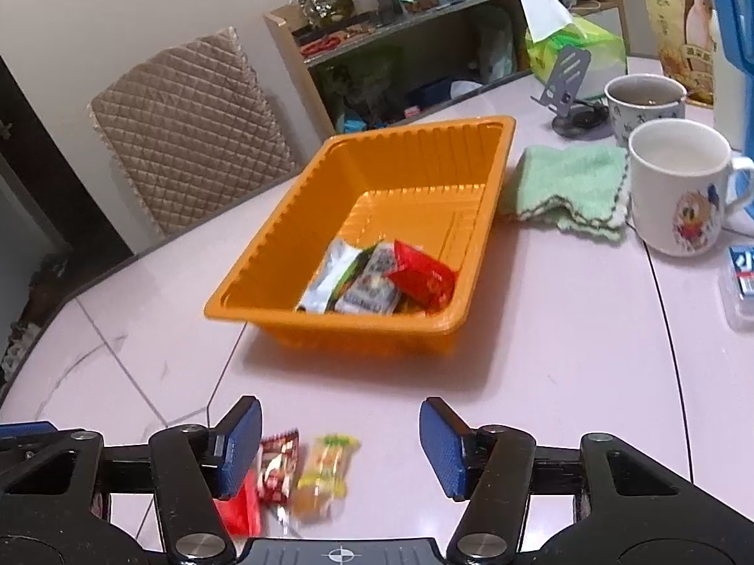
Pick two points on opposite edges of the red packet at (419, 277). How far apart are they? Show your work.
Physical span ≈ 3.4 cm
Opposite edges: (409, 296), (431, 257)
Apparent span = √((431 - 409)² + (296 - 257)²) = 45 px
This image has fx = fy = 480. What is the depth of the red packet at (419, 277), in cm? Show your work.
Distance from the camera = focal length · physical span / apparent span = 480 · 3.4 / 45 = 36.3 cm
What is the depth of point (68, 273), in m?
2.660
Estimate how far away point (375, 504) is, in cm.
28.0
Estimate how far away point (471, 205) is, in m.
0.454
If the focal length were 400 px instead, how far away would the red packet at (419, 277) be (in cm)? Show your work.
Distance from the camera = focal length · physical span / apparent span = 400 · 3.4 / 45 = 30.2 cm
